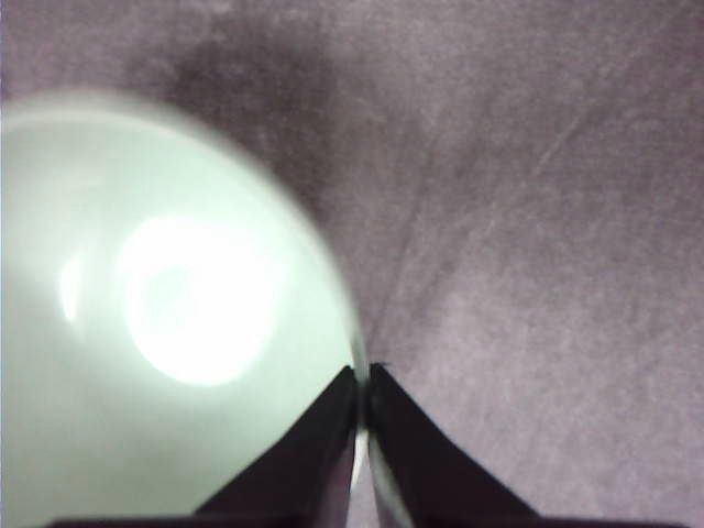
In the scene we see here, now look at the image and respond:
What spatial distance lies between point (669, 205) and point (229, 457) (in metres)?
0.157

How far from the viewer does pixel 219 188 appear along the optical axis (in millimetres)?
153

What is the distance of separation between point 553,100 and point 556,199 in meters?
0.030

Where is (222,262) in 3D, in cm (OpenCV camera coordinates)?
(-4.6, 0.0, 16.4)

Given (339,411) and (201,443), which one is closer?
(339,411)

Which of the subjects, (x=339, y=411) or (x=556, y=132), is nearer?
(x=339, y=411)

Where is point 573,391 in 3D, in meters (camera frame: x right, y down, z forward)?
(0.071, 0.043, 0.167)

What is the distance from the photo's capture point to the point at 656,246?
0.511 feet

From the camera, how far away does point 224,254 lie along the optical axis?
6.43 inches

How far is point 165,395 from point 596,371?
14.5 centimetres

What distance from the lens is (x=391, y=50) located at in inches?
6.21

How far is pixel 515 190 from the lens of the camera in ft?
0.522

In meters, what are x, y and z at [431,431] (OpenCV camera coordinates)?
(0.013, 0.031, 0.090)

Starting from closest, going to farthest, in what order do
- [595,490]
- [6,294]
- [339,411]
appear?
[339,411] → [6,294] → [595,490]

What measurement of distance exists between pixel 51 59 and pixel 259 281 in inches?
4.26

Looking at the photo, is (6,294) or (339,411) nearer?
(339,411)

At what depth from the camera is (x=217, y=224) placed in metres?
0.159

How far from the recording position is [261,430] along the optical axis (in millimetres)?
158

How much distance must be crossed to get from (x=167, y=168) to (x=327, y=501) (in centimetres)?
10.9

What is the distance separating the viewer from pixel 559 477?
6.81 inches

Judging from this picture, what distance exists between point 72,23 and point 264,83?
2.82 inches

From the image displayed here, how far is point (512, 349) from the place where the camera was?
16.8 centimetres

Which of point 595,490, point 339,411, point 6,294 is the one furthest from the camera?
point 595,490
